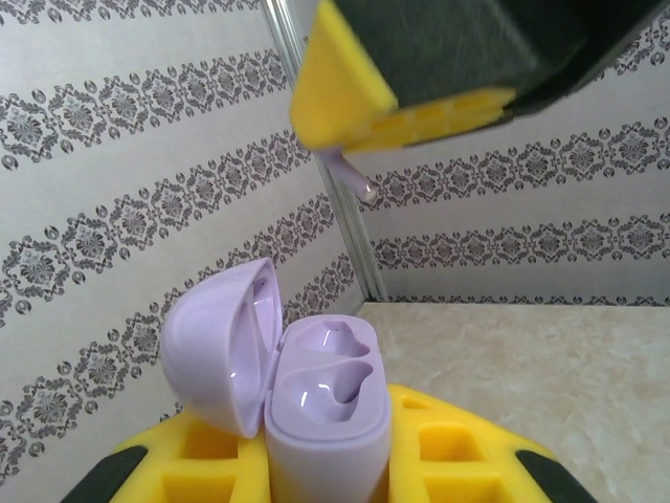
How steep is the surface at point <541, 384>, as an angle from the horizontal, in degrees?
0
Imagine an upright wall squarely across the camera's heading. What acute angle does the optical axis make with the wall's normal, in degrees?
19
